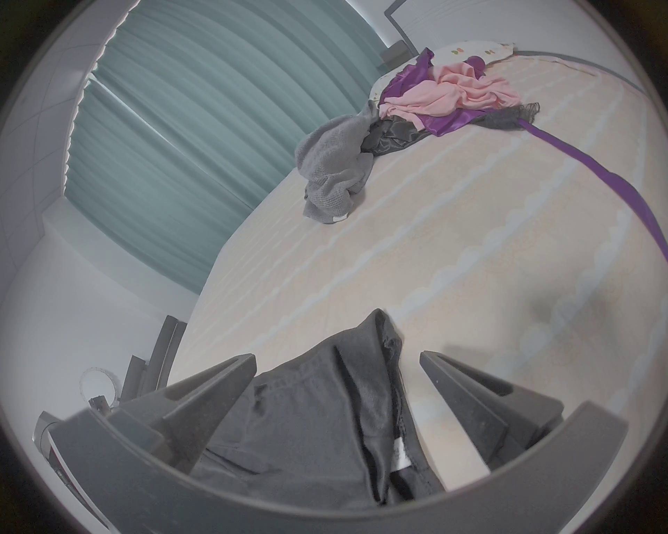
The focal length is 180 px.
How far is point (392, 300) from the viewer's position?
0.511 feet

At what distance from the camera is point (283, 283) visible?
30.1 cm

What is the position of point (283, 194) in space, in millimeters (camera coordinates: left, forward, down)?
(213, 714, -305)

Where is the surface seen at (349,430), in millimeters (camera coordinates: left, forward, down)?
(-12, 107, 125)

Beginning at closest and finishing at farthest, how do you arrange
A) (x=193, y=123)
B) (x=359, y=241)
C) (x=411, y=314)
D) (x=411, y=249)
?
1. (x=411, y=314)
2. (x=411, y=249)
3. (x=359, y=241)
4. (x=193, y=123)

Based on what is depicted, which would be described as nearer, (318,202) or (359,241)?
(359,241)

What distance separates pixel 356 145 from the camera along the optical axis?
30.5cm

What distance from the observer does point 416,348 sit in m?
0.121

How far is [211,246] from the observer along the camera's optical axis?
1.739 meters

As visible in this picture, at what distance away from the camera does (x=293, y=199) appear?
558 mm

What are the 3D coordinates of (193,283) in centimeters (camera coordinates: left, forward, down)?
(194.6, 210.6, 22.7)

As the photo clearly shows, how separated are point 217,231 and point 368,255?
6.264 feet

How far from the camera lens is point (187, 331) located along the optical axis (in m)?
0.729

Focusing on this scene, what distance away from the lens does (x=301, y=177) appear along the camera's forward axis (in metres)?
0.681

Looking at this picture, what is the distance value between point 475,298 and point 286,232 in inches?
15.61

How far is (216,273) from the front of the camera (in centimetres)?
83.9

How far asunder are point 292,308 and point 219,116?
5.076 ft

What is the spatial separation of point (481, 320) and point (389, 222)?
0.148 meters

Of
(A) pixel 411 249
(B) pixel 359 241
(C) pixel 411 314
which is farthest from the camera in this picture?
(B) pixel 359 241

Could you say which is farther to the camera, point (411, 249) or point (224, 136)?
point (224, 136)

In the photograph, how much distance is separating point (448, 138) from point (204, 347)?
740mm

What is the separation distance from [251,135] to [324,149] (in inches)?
48.70

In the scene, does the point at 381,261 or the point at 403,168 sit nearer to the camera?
the point at 381,261
